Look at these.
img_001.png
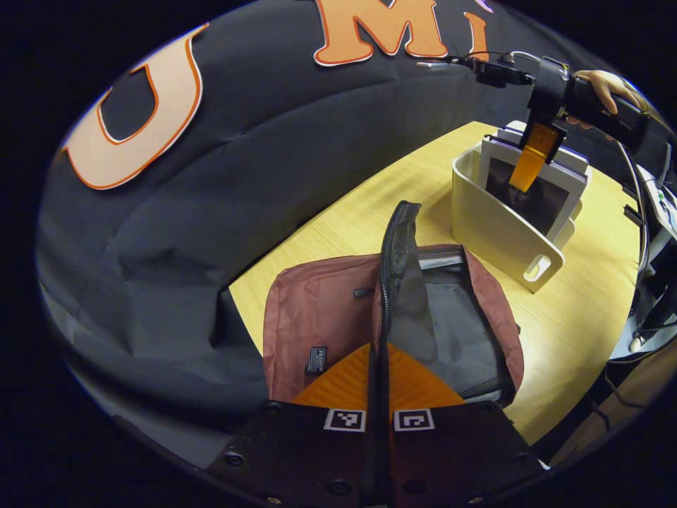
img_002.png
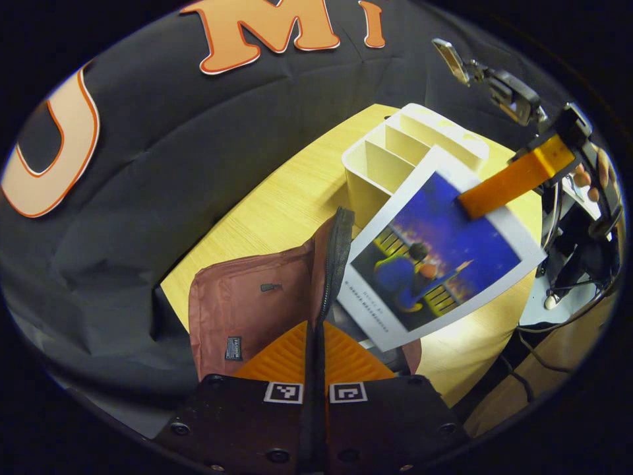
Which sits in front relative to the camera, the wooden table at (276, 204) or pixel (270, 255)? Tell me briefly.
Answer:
pixel (270, 255)
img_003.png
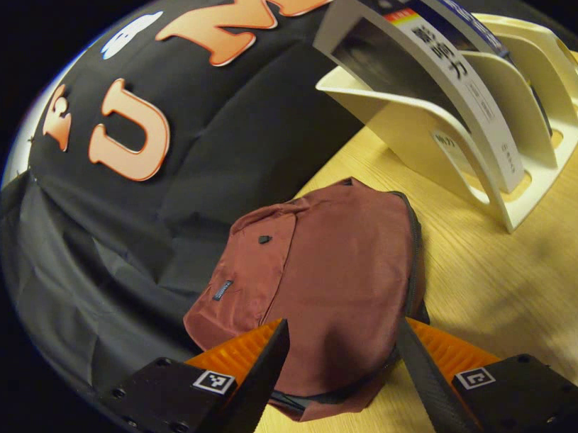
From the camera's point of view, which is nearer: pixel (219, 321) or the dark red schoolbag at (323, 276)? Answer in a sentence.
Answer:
The dark red schoolbag at (323, 276) is the nearer one.
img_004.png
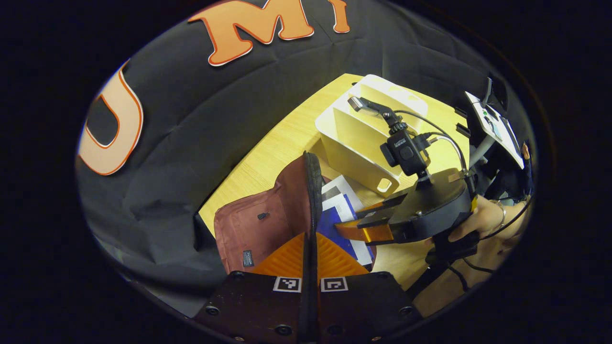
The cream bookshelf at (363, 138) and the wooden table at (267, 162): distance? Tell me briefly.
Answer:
approx 34.2 cm
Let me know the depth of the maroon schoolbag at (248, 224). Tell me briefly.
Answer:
31.6 cm.
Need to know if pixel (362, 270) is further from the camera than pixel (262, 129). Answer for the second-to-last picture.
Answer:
No
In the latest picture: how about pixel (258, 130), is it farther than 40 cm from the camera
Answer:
Yes
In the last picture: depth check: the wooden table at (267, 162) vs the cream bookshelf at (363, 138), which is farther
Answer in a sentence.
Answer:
The wooden table is further.
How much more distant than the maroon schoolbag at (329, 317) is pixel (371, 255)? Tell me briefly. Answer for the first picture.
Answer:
Close to 4.7 cm.
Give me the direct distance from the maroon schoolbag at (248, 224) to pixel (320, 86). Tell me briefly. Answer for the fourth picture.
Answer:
77.8 cm
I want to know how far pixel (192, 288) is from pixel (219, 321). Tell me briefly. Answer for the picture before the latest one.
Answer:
roughly 37.0 cm
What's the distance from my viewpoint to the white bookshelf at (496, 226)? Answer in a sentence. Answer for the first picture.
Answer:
It's about 28.9 cm away.
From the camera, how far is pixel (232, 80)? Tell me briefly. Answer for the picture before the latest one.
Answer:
Looks like 40.6 cm.
